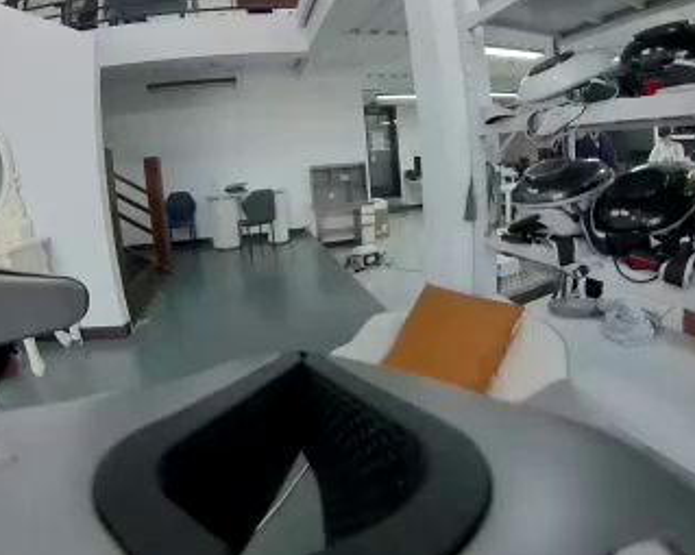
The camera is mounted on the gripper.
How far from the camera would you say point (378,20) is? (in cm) 277.8 cm
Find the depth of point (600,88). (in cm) 65.5 cm
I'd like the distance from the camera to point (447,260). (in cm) 138.0 cm
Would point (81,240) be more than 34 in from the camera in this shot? yes
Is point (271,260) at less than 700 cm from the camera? yes
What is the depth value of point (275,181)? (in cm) 435.1 cm
